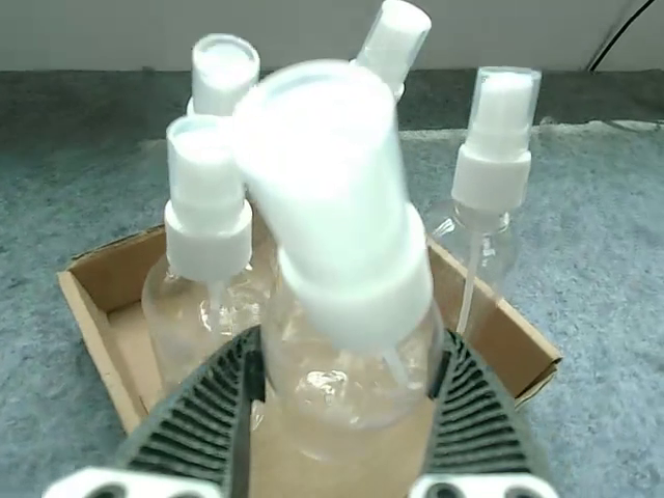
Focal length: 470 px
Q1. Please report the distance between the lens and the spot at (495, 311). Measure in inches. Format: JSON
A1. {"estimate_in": 8.4}

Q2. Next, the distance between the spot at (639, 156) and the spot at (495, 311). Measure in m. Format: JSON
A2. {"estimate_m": 0.258}

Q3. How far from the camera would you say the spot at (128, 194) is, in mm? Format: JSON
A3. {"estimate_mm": 289}

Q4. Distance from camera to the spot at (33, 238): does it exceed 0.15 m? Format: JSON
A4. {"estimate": true}

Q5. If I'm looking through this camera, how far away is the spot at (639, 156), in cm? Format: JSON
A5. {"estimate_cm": 37.8}

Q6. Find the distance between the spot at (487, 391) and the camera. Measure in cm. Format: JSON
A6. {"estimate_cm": 9.8}

